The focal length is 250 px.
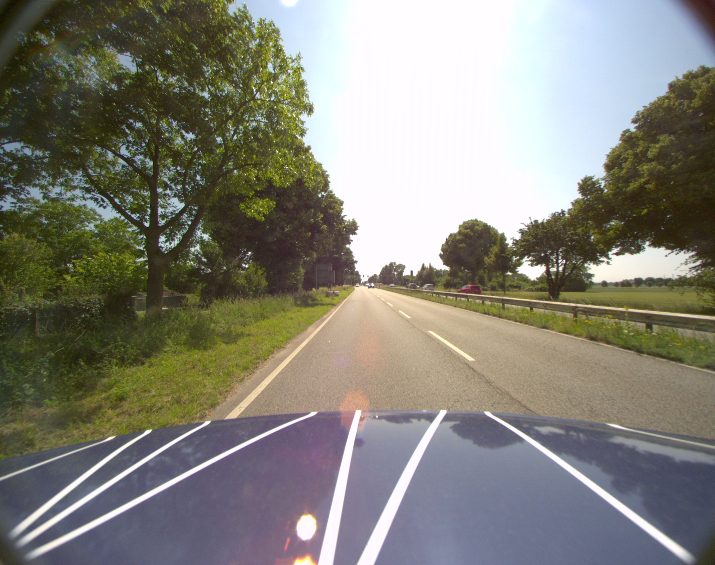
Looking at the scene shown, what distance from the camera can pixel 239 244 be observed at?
67.2ft

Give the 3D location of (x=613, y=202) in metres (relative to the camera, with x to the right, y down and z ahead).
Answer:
(15.49, -5.01, 15.30)

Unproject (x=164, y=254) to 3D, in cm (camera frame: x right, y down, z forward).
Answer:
(-741, -118, 958)

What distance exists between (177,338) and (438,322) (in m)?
8.66

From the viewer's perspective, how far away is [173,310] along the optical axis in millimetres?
8674

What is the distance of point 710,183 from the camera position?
11507 millimetres

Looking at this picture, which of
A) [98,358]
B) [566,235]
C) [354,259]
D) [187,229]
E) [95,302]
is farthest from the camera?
[354,259]

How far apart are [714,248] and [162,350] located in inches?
1032

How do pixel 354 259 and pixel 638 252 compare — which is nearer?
pixel 638 252

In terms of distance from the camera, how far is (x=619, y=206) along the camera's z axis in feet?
51.1

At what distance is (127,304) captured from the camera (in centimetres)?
1558

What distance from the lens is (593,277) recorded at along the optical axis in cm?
7799

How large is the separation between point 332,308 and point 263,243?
25.5 ft

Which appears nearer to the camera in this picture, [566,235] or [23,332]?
[23,332]

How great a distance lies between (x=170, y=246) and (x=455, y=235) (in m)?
50.4

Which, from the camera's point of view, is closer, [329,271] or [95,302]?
[95,302]

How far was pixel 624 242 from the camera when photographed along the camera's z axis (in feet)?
61.3

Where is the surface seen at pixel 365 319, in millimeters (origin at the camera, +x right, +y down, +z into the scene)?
(290, 1569, 11457)

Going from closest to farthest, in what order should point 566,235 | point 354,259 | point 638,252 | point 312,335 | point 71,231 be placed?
point 312,335 → point 638,252 → point 566,235 → point 71,231 → point 354,259

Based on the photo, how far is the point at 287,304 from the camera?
1294cm

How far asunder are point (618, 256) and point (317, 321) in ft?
82.3

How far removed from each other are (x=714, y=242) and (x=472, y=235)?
35.3 metres

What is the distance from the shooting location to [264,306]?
1035 cm
